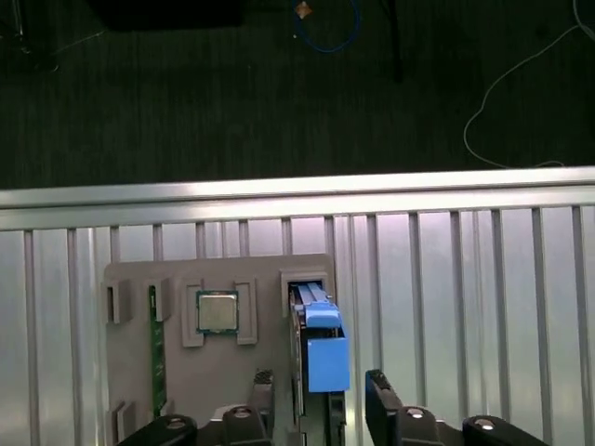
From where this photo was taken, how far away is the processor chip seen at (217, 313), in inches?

12.5 inches

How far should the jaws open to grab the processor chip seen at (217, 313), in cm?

3.5 centimetres

